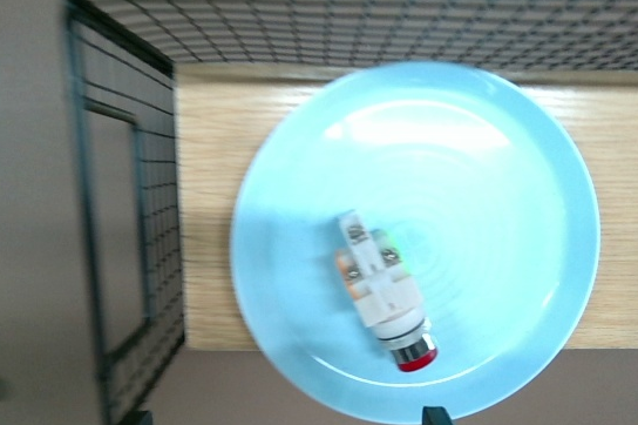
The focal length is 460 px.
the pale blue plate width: 18.7 cm.
